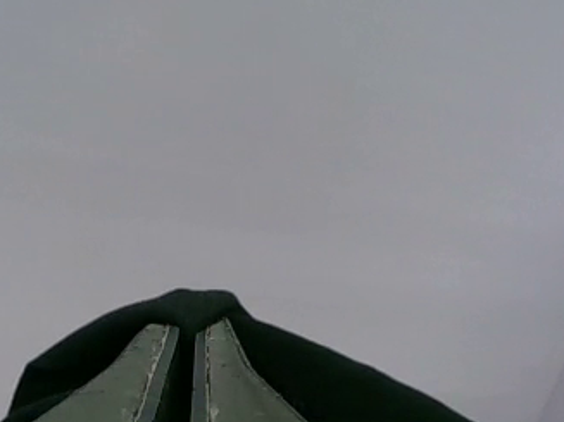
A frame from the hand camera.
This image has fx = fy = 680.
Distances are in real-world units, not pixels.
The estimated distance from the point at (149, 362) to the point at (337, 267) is 29.7 inches.
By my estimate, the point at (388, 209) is 33.8 inches from the camera.
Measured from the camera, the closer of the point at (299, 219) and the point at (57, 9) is the point at (57, 9).
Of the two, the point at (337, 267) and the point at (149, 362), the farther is the point at (337, 267).
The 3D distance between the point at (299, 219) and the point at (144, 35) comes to 11.1 inches.
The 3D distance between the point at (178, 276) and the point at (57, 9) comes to 12.5 inches.
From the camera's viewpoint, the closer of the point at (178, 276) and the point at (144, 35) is the point at (144, 35).
